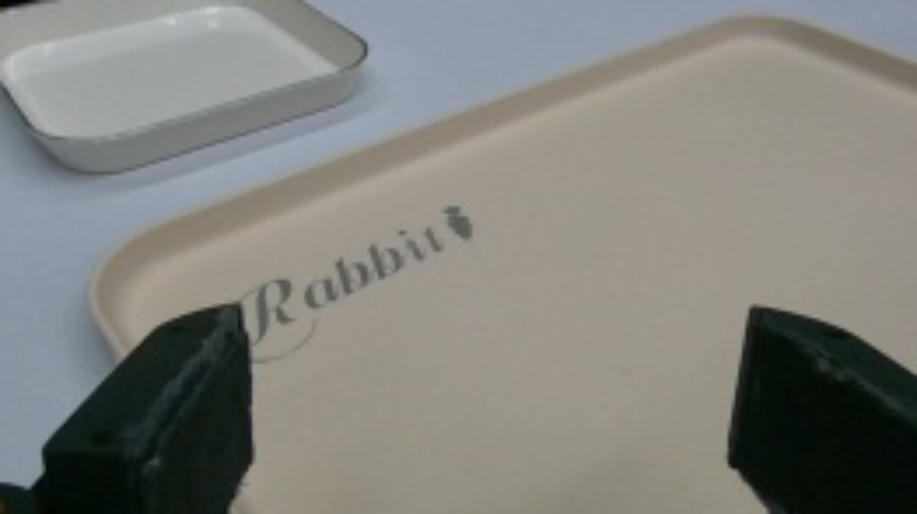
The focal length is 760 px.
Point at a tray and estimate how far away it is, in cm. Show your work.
Position in the image: (145, 71)
Edges: (11, 101), (351, 31)
Span in the image = √((351 - 11)² + (101 - 31)²) = 347 px
Actual span ≈ 16.4 cm
Depth = focal length × actual span / span in the image = 760 × 16.4 / 347 = 35.9 cm
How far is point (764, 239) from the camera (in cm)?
27.7
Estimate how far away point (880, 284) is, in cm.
25.9
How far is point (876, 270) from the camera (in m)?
0.265
